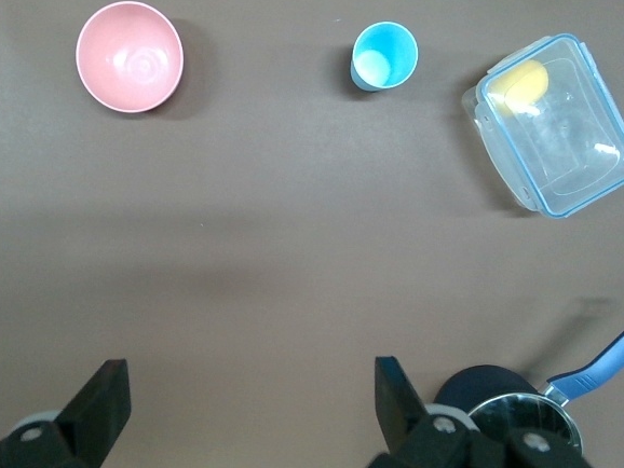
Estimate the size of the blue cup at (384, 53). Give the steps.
True span ≈ 8.8 cm
Endpoints: (384, 22), (384, 88)
Span in pixels = 88 - 22 = 66 px
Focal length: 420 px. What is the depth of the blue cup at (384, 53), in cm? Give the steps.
Distance = focal length · true span / span in pixels = 420 · 8.8 / 66 = 56.0 cm
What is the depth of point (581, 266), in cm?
59.5
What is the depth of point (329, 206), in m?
0.589
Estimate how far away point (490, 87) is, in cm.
50.4
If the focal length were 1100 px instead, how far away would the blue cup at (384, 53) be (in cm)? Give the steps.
Distance = focal length · true span / span in pixels = 1100 · 8.8 / 66 = 146.7 cm
